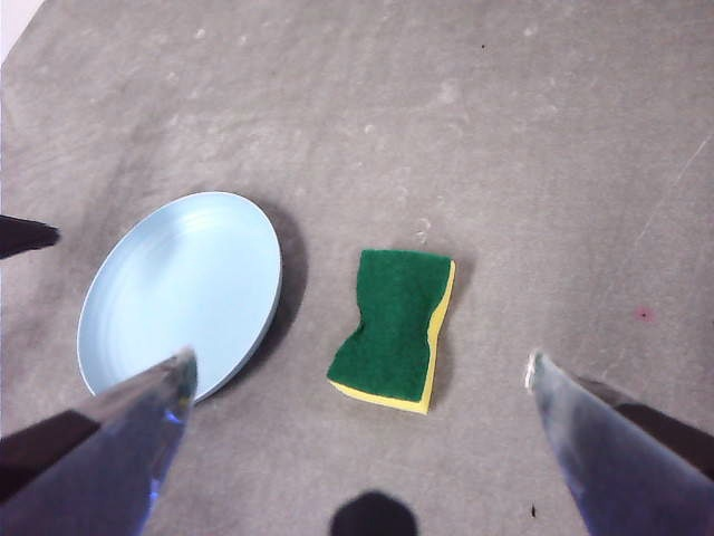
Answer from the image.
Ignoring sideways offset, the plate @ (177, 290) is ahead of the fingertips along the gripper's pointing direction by 0.294 meters.
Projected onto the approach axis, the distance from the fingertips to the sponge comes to 0.174 meters.
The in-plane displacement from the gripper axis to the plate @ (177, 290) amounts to 0.166 meters to the left and 0.109 meters down.
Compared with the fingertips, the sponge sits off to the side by 0.018 meters to the right.
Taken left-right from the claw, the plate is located 0.166 meters to the left.
